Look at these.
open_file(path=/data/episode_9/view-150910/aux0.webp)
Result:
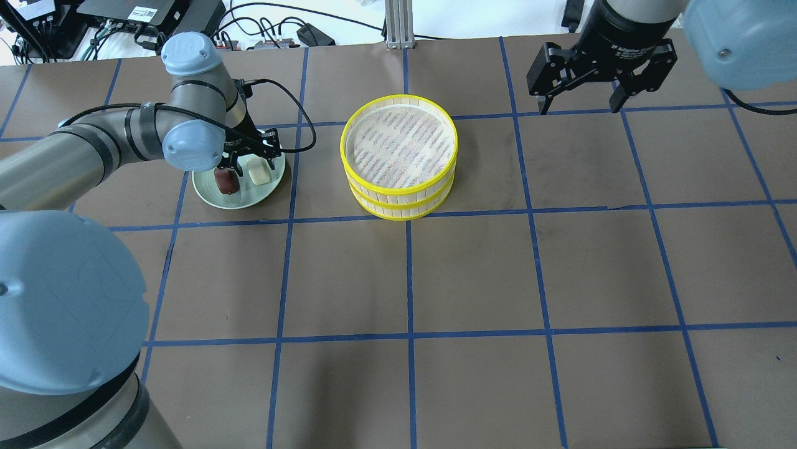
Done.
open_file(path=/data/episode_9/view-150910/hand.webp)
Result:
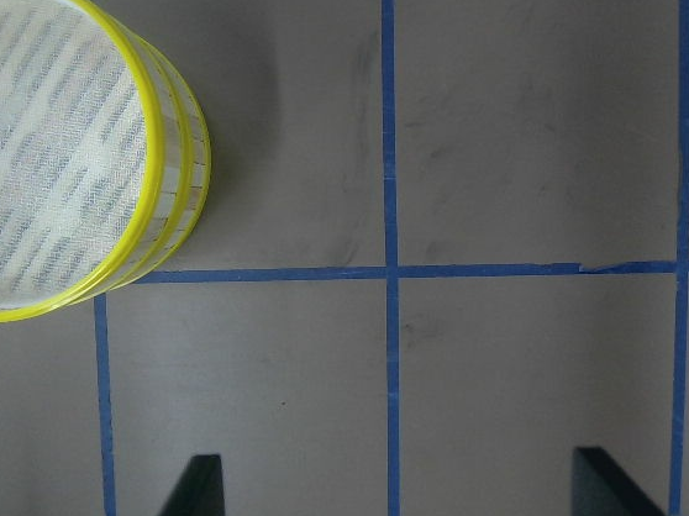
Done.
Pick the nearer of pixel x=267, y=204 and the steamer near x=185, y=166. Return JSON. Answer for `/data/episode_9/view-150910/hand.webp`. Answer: {"value": "steamer near x=185, y=166"}
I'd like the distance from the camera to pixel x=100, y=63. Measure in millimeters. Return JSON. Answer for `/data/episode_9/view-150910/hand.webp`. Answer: {"value_mm": 374}
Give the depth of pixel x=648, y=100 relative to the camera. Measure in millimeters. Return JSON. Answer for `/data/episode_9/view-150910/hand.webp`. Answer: {"value_mm": 446}
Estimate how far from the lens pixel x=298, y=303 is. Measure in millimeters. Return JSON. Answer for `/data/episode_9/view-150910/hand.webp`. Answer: {"value_mm": 472}
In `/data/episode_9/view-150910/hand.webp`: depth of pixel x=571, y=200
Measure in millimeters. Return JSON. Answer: {"value_mm": 456}
